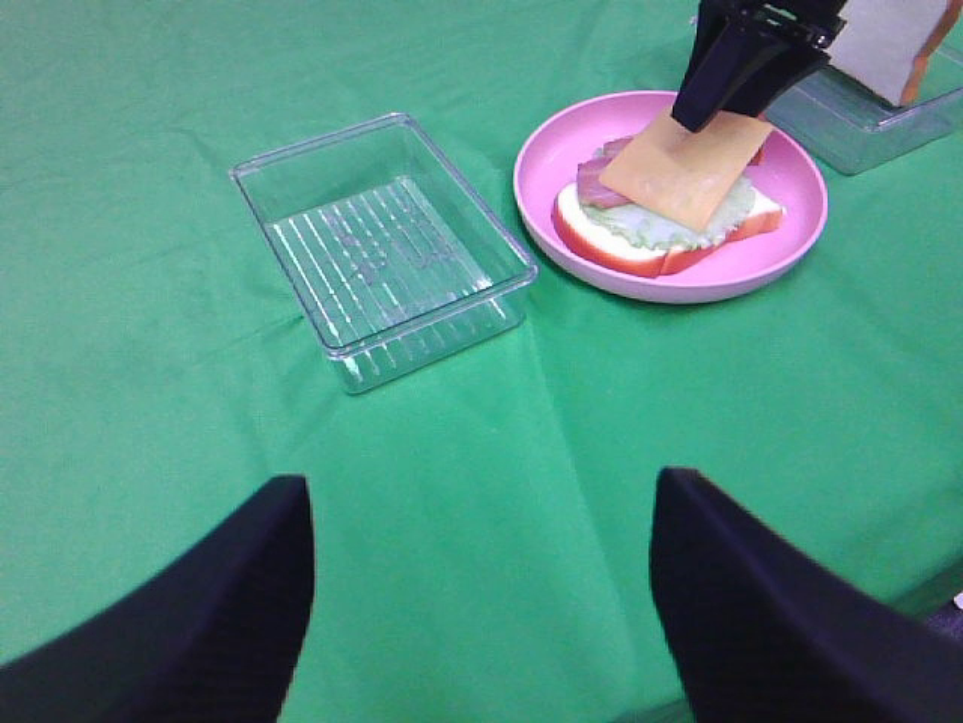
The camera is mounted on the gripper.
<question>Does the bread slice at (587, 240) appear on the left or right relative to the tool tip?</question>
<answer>right</answer>
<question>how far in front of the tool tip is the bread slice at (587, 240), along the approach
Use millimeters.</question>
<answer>376 millimeters</answer>
